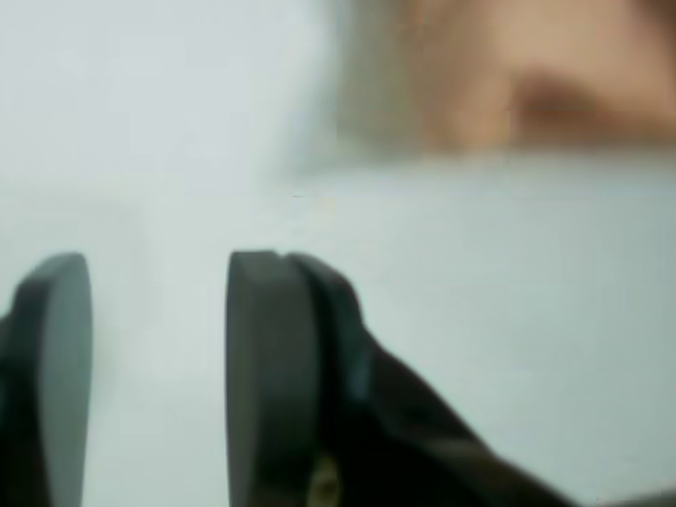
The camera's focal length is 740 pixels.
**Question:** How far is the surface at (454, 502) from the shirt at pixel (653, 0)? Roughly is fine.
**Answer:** 12 cm

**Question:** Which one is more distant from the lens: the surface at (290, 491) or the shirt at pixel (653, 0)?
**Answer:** The shirt at pixel (653, 0)

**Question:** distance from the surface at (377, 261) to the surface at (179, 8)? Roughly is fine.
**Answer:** 7 cm

